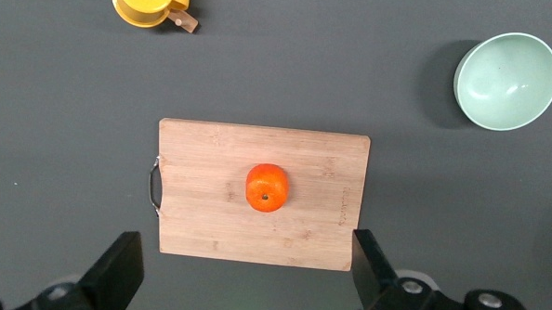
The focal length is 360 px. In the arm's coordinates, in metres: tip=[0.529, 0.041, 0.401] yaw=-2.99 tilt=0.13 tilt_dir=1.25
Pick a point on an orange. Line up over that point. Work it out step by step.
Orange: pixel (267, 184)
Spot straight below the gripper: (280, 104)
Offset right in the image ≈ -0.018 m
Offset up in the image ≈ -0.106 m
Image right, in the arm's axes = (cos(yaw), sin(yaw)) = (cos(-2.99), sin(-2.99)) = (-0.989, -0.151)
Image up, in the arm's axes = (-sin(yaw), cos(yaw)) = (0.151, -0.989)
Move = offset right · image right + offset up · image up = -0.018 · (-0.989, -0.151) + (-0.106) · (0.151, -0.989) = (0.002, 0.108) m
Goal = tip + move = (0.529, 0.041) + (0.002, 0.108) = (0.531, 0.149) m
Distance to move = √(0.002² + 0.108²) = 0.108 m
Lined up to begin with (within 0.02 m)? 0.108 ≥ 0.02, so no
